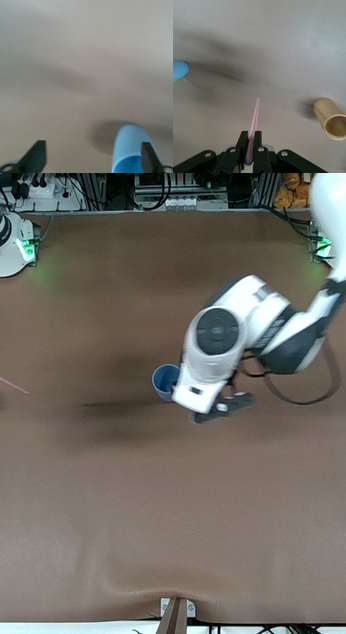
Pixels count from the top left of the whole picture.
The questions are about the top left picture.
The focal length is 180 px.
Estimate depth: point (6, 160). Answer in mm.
408mm
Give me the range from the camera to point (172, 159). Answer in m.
0.352m
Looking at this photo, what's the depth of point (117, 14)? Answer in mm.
287mm
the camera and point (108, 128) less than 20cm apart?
No
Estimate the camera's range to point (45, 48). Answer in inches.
12.6in
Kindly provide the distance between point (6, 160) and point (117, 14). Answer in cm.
38.4cm
